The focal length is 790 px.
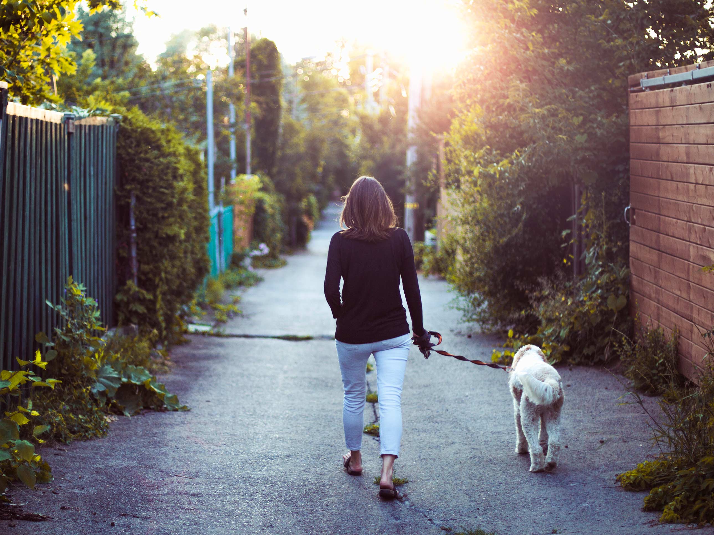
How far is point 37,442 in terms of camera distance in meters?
5.13

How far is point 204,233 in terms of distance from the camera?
12174 mm

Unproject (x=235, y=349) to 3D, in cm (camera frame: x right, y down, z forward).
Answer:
(-152, 103, 990)

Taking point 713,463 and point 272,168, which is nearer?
point 713,463

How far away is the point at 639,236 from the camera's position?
746 centimetres

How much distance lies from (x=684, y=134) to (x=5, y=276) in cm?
527

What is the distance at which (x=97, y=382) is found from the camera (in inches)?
240

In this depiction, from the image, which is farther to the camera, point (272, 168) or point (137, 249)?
point (272, 168)

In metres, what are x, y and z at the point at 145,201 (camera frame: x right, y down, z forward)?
(-2.23, -0.70, 8.37)

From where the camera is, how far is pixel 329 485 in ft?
15.6

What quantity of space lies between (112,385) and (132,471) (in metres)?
1.42

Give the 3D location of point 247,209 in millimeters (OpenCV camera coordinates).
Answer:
(-3001, -1586, 21658)

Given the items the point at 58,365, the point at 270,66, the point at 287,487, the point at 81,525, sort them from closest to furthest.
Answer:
the point at 81,525 → the point at 287,487 → the point at 58,365 → the point at 270,66

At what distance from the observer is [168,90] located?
2216 centimetres

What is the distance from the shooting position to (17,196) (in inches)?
219

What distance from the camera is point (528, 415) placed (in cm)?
485

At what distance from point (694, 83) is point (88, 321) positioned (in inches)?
208

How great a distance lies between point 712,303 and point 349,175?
5306 centimetres

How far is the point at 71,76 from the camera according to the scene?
10869 mm

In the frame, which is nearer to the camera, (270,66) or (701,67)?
(701,67)

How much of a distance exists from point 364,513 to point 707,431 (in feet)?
6.42

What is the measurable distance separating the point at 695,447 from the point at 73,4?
529 cm

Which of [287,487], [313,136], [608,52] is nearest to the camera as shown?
[287,487]
